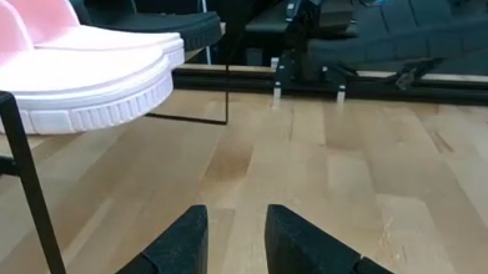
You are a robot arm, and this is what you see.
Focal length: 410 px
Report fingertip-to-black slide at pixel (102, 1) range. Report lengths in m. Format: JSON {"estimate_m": 0.38}
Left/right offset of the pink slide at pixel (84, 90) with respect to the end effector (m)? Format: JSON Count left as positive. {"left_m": 0.07}
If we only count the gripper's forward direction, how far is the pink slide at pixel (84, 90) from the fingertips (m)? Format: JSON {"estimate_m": 0.12}
